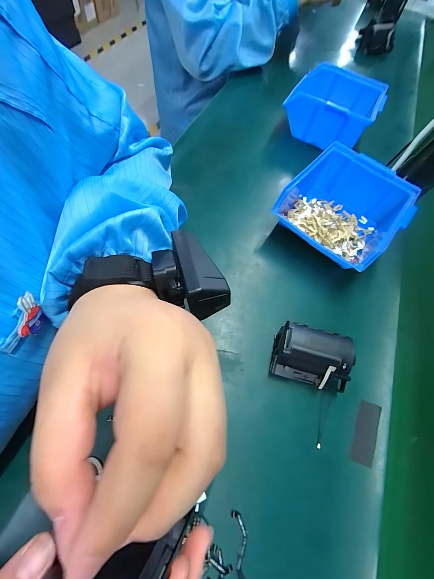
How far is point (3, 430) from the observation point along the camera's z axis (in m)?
0.166

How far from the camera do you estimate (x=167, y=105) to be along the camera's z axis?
0.643 m

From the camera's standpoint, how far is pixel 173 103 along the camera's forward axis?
0.630 m

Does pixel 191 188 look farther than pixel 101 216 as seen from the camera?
Yes

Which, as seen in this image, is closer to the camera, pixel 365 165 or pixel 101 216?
pixel 101 216

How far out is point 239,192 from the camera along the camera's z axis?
365 millimetres

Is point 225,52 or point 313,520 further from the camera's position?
point 225,52

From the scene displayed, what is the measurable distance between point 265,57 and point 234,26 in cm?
7.2

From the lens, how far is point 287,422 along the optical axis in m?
0.234

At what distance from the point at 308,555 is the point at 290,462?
0.059m

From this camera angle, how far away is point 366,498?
0.207 m

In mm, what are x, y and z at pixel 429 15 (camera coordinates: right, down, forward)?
(513, -661, 601)

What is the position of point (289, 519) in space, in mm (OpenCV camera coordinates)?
(59, 186, 201)

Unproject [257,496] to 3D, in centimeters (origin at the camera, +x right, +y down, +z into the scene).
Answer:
(3.4, 17.1, 20.7)

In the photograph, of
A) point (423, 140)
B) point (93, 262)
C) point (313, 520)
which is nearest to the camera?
point (93, 262)

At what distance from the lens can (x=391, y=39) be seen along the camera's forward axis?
19.63 inches

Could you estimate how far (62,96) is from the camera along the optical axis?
168mm

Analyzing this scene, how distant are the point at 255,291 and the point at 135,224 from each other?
161mm

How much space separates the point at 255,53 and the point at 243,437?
0.577m

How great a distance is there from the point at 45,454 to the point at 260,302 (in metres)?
0.230

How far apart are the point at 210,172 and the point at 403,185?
0.244 metres

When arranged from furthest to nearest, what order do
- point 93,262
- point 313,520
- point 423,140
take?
point 423,140
point 313,520
point 93,262

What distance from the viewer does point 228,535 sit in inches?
7.61
